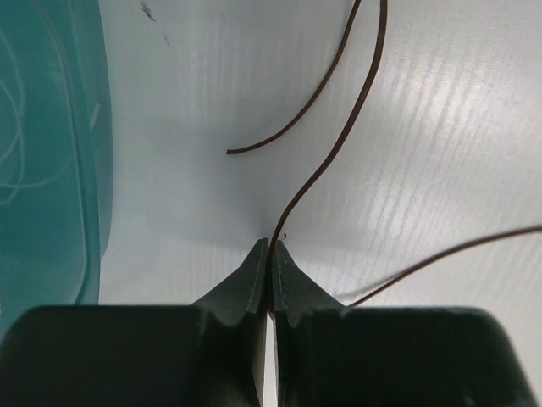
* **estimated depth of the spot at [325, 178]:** 13.8 cm
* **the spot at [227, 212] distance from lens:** 15.4 cm
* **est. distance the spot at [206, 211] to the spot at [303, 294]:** 8.3 cm
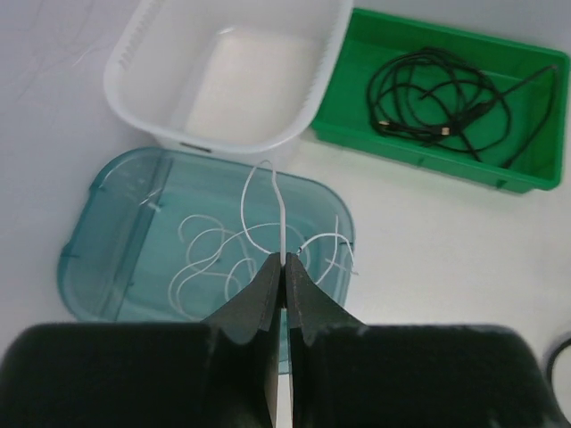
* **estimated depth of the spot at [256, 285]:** 10.4 cm
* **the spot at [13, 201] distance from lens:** 37.6 cm
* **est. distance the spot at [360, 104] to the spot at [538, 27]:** 30.3 cm
